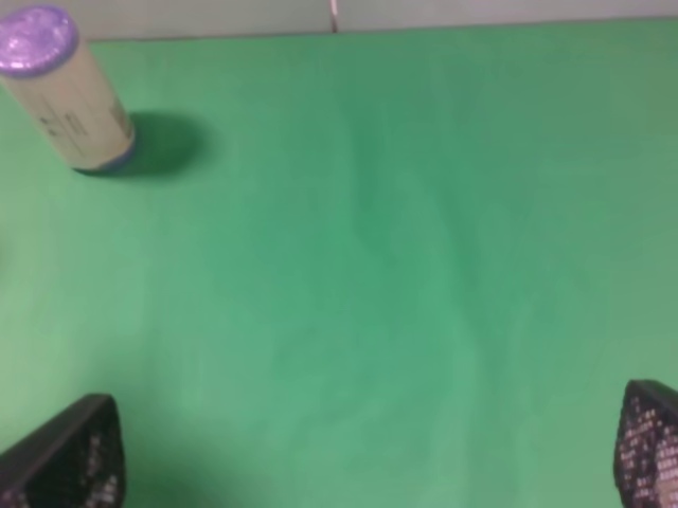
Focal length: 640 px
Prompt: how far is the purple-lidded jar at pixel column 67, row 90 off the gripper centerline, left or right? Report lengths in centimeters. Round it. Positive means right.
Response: -18

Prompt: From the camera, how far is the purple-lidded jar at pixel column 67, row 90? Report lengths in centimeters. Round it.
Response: 43

